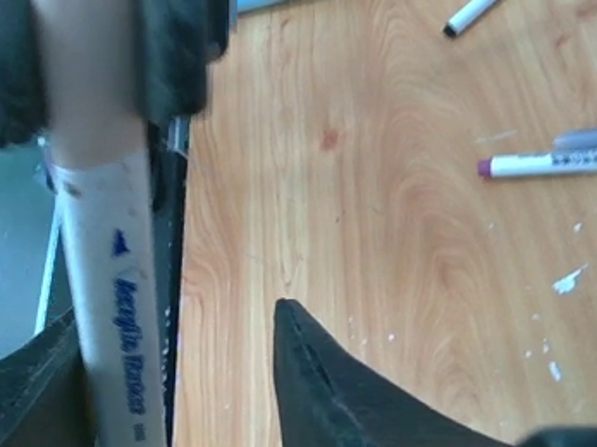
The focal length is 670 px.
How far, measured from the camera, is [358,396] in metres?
0.091

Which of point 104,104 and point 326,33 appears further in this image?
point 326,33

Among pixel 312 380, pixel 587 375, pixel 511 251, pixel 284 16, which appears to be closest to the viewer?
pixel 312 380

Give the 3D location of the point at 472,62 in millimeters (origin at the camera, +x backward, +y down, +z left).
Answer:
(-409, -95, -101)

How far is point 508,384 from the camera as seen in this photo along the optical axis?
0.314 meters

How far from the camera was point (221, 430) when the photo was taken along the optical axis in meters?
0.373

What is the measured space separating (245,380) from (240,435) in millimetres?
31

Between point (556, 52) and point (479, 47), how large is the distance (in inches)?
1.78

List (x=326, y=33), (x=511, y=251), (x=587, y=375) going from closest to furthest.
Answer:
1. (x=587, y=375)
2. (x=511, y=251)
3. (x=326, y=33)

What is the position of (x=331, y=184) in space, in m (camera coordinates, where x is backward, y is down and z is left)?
(-0.419, -0.024, -0.019)

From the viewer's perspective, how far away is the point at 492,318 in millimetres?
331

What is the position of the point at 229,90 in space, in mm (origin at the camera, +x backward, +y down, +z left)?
(-512, -102, 54)

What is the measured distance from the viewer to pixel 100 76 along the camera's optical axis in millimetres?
72

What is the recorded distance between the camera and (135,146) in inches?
3.10

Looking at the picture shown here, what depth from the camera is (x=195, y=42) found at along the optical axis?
0.232 ft

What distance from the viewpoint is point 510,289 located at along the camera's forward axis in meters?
0.335

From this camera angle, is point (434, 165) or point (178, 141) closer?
point (434, 165)

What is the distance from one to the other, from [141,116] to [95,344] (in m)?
0.042

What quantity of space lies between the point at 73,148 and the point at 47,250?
0.490 meters

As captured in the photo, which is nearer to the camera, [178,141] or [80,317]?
[80,317]

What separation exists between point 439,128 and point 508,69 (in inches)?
1.95

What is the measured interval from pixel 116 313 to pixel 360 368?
0.127ft

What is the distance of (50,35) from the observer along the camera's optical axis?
68 millimetres
